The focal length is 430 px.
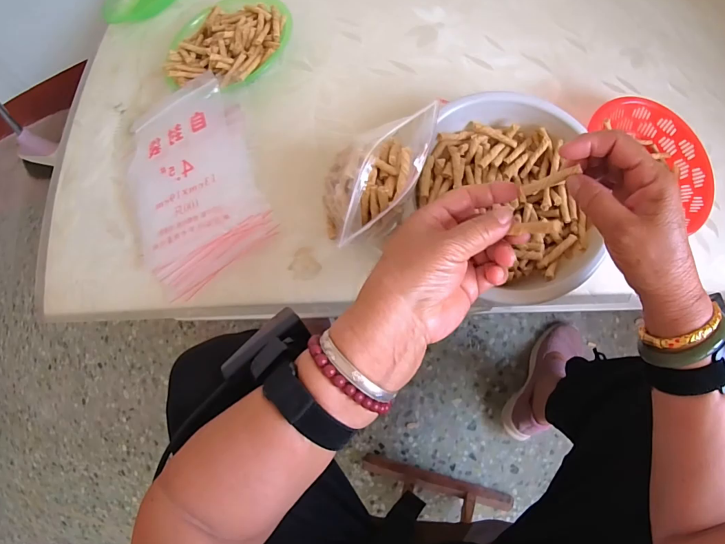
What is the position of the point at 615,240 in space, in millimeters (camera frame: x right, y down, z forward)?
(151, -22, 224)

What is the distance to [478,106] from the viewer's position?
0.38 metres

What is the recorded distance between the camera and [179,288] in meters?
0.42

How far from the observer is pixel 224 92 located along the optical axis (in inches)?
16.45

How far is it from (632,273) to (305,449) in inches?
9.26

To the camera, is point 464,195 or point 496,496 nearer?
point 464,195

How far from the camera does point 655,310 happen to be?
0.23 meters

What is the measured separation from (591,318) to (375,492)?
1.930ft

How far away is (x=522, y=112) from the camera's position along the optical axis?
377mm

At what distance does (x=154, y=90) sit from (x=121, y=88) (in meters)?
0.07

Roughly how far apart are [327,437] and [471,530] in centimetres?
31.6

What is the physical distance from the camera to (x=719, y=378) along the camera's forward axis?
0.660ft

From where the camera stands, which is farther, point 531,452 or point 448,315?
point 531,452

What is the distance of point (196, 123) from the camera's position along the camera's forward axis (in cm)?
42.2

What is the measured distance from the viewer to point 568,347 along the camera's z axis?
0.74m

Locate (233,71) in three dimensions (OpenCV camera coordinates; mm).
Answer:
(-150, -223, 421)

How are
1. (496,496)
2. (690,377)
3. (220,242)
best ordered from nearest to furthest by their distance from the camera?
(690,377), (220,242), (496,496)

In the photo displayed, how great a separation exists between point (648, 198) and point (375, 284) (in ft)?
0.58

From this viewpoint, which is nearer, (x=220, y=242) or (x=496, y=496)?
(x=220, y=242)

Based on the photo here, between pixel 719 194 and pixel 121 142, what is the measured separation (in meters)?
0.76

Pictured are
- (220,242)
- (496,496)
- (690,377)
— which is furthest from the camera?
(496,496)

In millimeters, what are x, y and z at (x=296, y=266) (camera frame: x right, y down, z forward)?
(-66, -6, 422)

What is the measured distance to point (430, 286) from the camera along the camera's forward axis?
0.25 metres
